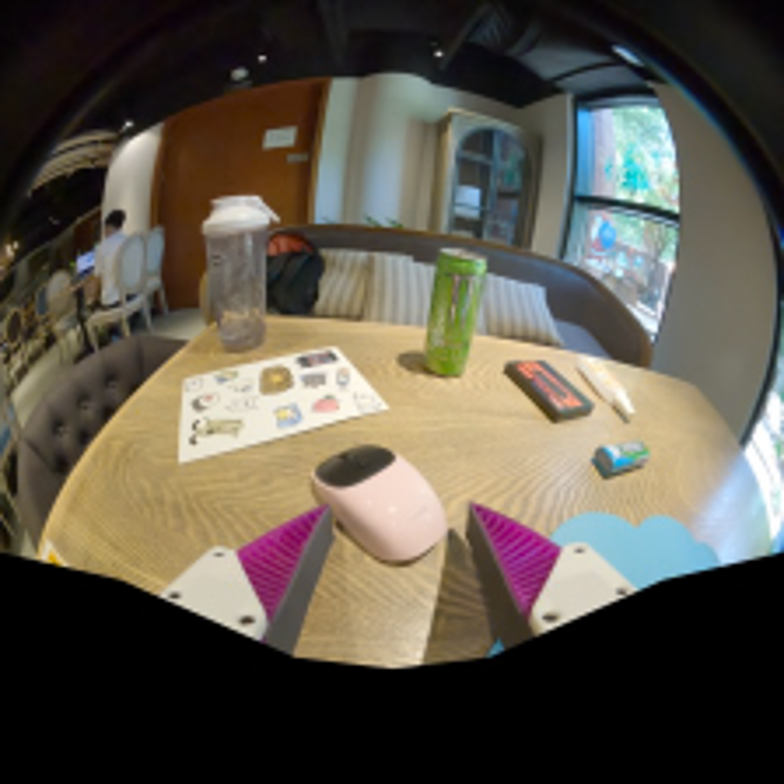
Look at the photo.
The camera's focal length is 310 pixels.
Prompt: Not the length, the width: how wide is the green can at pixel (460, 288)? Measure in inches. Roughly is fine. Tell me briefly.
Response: Measured across, the green can at pixel (460, 288) comes to 2in.

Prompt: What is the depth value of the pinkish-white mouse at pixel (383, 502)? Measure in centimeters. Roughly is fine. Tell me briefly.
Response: In this image, the depth of the pinkish-white mouse at pixel (383, 502) is roughly 19cm.

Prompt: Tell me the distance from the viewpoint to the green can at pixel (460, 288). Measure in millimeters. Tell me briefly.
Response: Looking through the camera, the green can at pixel (460, 288) is about 319mm away.

